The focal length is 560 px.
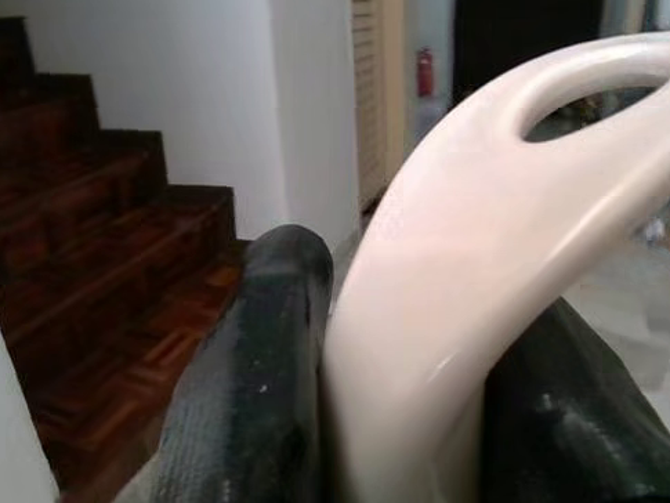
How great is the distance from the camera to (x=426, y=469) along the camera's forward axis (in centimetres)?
6.0

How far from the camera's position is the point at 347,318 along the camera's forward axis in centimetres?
6.4

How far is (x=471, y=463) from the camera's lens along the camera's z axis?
6.4 centimetres

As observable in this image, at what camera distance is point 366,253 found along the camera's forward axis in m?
0.065

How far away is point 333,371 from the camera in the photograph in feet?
0.212

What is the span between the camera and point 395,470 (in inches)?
2.34

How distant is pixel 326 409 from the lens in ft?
0.216

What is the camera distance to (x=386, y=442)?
0.193 ft

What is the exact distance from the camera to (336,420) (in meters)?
0.064
